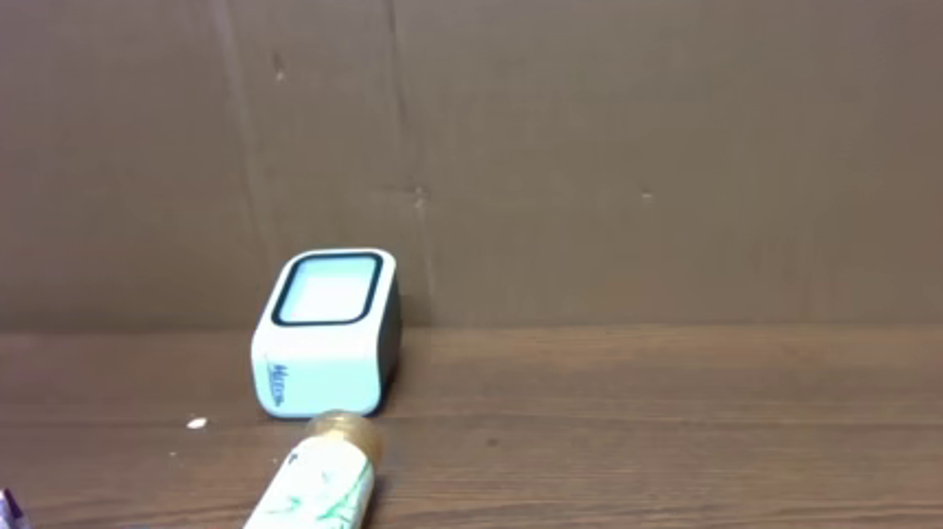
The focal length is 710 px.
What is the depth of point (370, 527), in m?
0.400
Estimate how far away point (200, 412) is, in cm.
53.4
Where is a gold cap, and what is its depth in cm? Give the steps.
Pixel: (344, 425)
Edge pixels: (316, 417), (381, 449)
Span in pixels = sqrt((381 - 316)**2 + (449 - 417)**2) = 72 px
Real span ~ 4.4 cm
Distance from the camera = focal length * real span / span in pixels = 710 * 4.4 / 72 = 43.4 cm
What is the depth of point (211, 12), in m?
0.559
